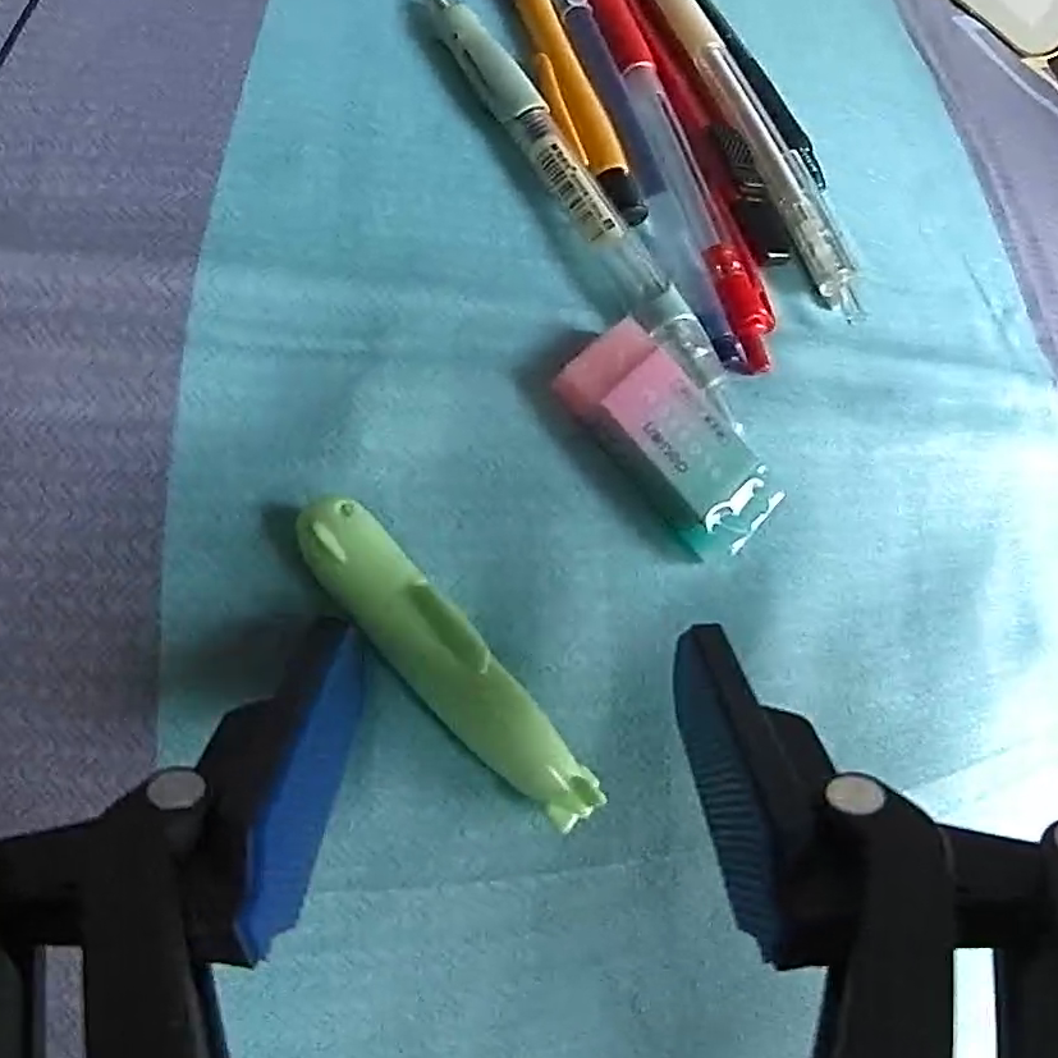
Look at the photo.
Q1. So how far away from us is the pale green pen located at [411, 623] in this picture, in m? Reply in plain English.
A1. Seen from the camera, the pale green pen located at [411, 623] lies at a depth of 0.121 m.

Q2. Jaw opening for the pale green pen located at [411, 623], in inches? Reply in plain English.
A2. The pale green pen located at [411, 623] is approximately 0.6 in in width.

